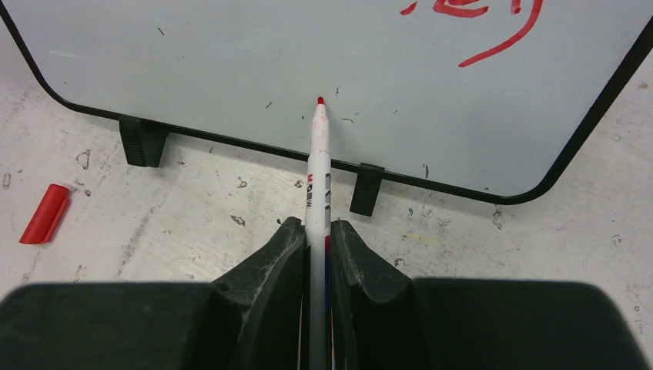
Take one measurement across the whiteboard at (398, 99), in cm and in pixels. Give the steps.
True size ~ 28.4 cm
Opposite edges: (63, 99), (596, 99)
Apparent size = 596 - 63 = 533 px
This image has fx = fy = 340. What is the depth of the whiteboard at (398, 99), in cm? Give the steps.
Depth = focal length * true size / apparent size = 340 * 28.4 / 533 = 18.1 cm
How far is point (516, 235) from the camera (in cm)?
19.5
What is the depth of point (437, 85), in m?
0.14
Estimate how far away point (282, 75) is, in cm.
16.1
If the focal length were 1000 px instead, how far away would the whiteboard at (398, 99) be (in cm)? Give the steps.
Depth = focal length * true size / apparent size = 1000 * 28.4 / 533 = 53.3 cm
